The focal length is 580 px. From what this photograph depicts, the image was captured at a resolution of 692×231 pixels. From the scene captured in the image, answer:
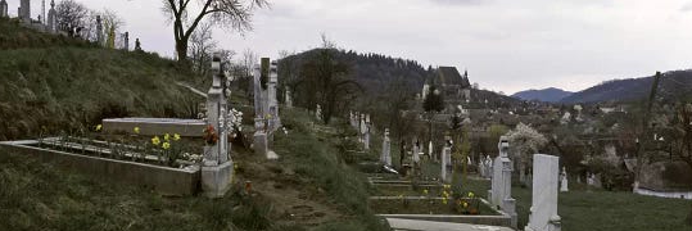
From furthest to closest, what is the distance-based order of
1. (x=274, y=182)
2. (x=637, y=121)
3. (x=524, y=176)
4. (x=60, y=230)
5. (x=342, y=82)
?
(x=637, y=121), (x=524, y=176), (x=342, y=82), (x=274, y=182), (x=60, y=230)

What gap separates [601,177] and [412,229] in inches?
1567

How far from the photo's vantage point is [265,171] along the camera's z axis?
9.39 metres

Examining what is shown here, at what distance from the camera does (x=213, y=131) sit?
7228mm

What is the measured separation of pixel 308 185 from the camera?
28.7 feet

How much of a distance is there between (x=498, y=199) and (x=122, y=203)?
8495 millimetres

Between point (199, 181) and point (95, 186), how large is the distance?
49.6 inches

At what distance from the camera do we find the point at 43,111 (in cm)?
921

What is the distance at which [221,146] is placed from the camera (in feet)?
24.9

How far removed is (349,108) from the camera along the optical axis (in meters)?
47.8

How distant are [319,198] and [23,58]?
237 inches

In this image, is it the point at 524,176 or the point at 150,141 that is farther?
the point at 524,176

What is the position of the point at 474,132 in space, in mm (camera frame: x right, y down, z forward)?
(16960, 2291, 77198)

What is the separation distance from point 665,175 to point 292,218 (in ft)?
142

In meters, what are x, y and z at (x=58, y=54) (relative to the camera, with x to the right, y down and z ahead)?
(-5.98, -1.27, 12.14)

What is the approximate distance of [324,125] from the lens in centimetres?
2687

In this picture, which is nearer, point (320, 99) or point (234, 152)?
point (234, 152)

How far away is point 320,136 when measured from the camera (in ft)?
66.9

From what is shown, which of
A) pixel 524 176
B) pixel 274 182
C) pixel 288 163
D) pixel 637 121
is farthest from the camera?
pixel 637 121

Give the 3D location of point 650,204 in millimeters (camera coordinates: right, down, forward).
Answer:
(9790, 2871, 18796)

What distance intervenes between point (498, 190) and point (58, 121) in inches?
331

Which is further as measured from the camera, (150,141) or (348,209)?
(150,141)

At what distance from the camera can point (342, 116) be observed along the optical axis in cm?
4103
